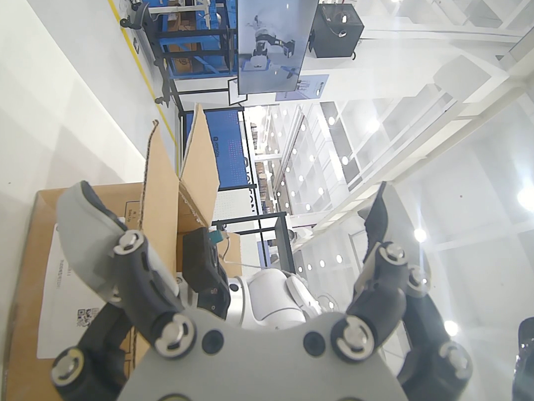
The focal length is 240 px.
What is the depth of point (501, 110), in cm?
364.5
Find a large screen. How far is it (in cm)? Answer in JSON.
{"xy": [271, 37], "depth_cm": 265.8}
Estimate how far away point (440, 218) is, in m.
4.29
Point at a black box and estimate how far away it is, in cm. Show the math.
Position in the image: (336, 31)
Edges: (336, 3), (336, 57)
Size in the image = 57 - 3 = 54 px
Actual size: about 76.6 cm
Depth = focal length * actual size / size in the image = 240 * 76.6 / 54 = 340.4 cm
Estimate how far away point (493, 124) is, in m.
3.72
